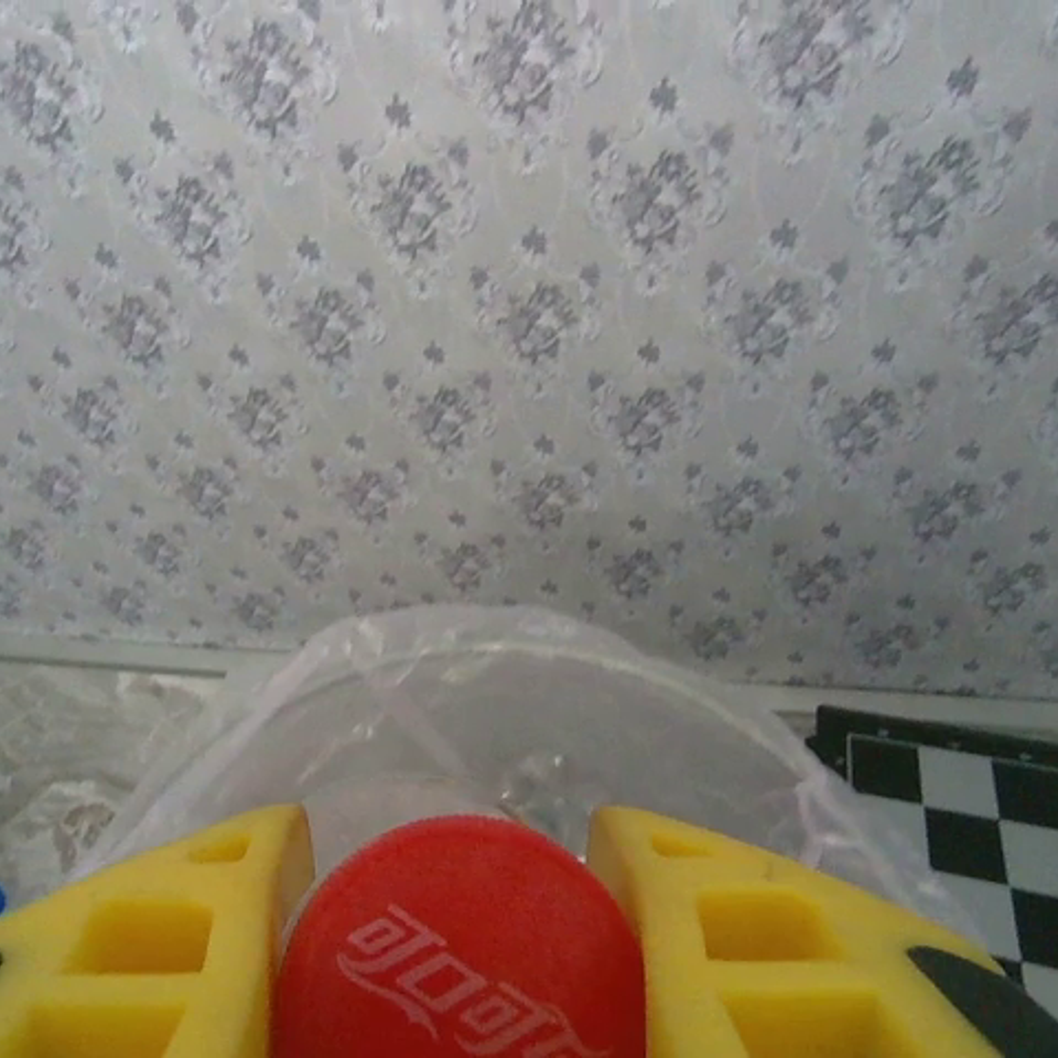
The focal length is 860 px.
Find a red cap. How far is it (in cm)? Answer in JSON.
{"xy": [463, 937], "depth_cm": 7.1}
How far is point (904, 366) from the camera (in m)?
0.436
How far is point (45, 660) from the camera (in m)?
0.720
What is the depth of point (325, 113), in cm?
39.1
